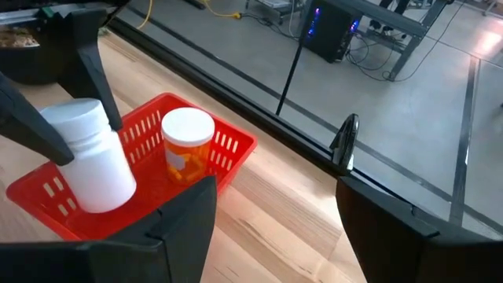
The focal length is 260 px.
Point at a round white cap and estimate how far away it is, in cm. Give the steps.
Pixel: (187, 123)
Edges: (162, 127), (214, 127)
Apparent size = 214 - 162 = 52 px
Real size ≈ 4.3 cm
Depth = focal length * real size / apparent size = 260 * 4.3 / 52 = 21.5 cm
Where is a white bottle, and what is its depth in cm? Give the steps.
Pixel: (97, 174)
Edges: (69, 101), (110, 210)
Apparent size = sqrt((110 - 69)^2 + (210 - 101)^2) = 116 px
Real size ≈ 7.7 cm
Depth = focal length * real size / apparent size = 260 * 7.7 / 116 = 17.3 cm
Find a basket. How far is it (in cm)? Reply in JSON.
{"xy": [39, 192], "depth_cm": 17.5}
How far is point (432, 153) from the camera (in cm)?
187.4
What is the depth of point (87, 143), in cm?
15.2
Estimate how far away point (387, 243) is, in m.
0.072
